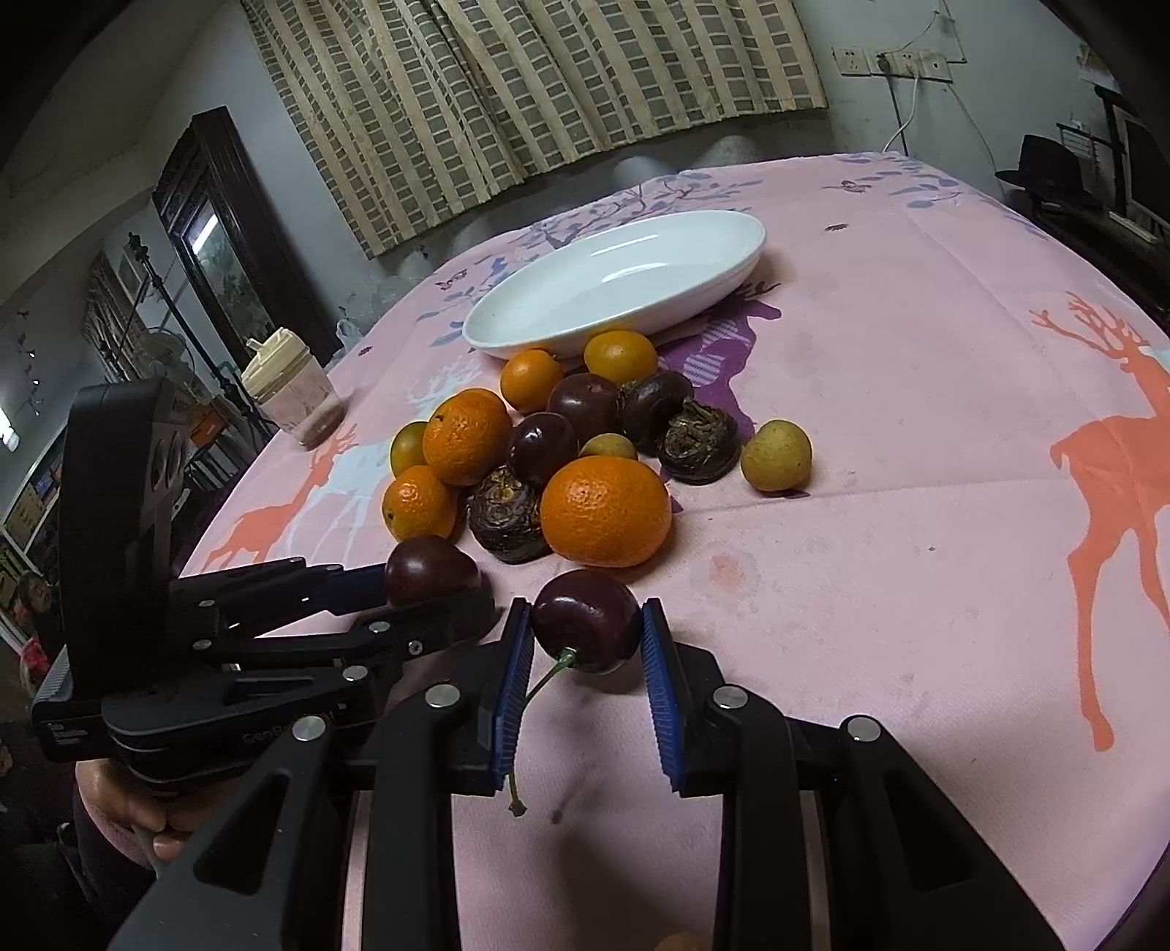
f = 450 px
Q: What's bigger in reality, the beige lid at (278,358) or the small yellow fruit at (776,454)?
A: beige lid
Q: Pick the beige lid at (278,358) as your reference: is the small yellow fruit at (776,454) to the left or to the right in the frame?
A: right
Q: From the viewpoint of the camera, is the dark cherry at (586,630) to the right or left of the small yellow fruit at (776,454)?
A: left
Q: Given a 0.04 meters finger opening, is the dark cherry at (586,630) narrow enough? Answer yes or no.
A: yes
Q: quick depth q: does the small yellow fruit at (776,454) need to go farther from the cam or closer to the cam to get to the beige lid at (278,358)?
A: farther
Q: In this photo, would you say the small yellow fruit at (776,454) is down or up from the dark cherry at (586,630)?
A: up
